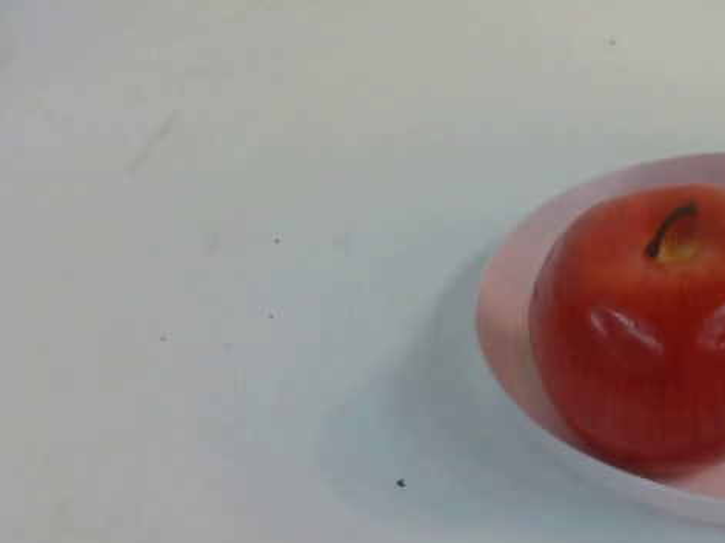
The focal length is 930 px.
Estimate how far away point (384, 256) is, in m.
0.391
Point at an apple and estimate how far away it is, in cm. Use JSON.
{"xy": [674, 314], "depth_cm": 22.6}
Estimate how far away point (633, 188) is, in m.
0.377
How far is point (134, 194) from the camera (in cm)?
45.5
